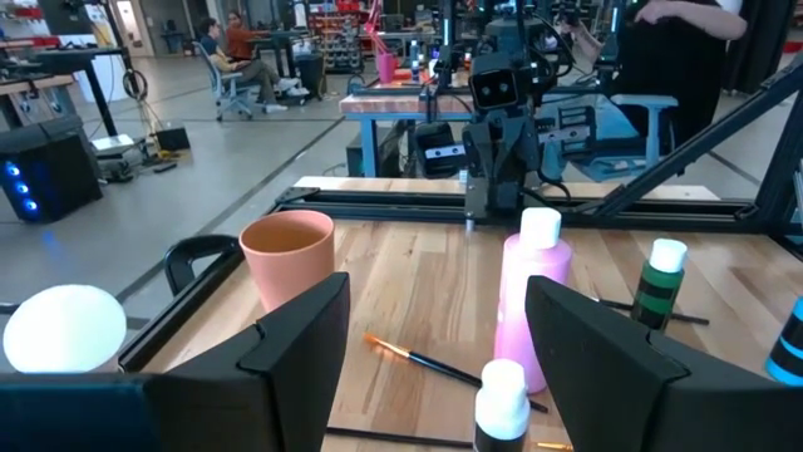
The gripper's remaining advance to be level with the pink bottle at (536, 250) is 17.4 centimetres.
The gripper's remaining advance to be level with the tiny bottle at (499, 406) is 9.5 centimetres.
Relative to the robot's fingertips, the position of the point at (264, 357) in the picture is lower.
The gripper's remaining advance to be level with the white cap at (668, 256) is 23.8 centimetres.
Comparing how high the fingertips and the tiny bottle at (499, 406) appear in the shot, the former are higher.
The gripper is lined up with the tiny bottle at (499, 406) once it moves 4.7 centimetres to the right and 12.6 centimetres down.
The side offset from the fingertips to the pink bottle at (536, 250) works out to 8.5 centimetres to the right.
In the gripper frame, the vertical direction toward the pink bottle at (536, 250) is down.
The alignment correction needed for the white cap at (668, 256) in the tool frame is 22.7 centimetres to the right and 9.2 centimetres down.
